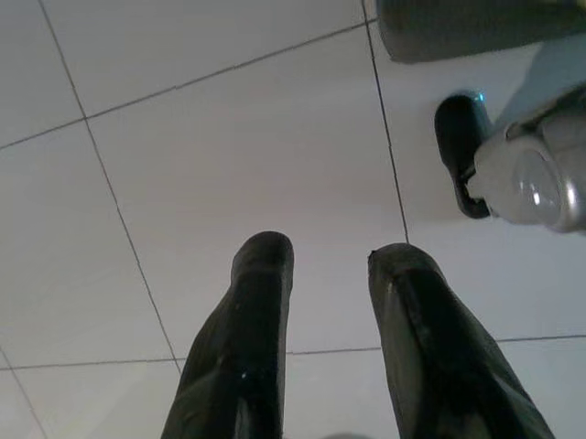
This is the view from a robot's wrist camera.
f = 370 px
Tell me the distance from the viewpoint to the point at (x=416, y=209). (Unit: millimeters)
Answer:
629 mm
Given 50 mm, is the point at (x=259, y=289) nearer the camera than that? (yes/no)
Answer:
no
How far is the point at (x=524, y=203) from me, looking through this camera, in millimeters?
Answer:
287 mm
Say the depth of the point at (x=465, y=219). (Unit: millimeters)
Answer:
613 mm
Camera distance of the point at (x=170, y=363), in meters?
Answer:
0.865 m
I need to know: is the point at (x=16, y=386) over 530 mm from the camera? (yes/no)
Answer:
yes
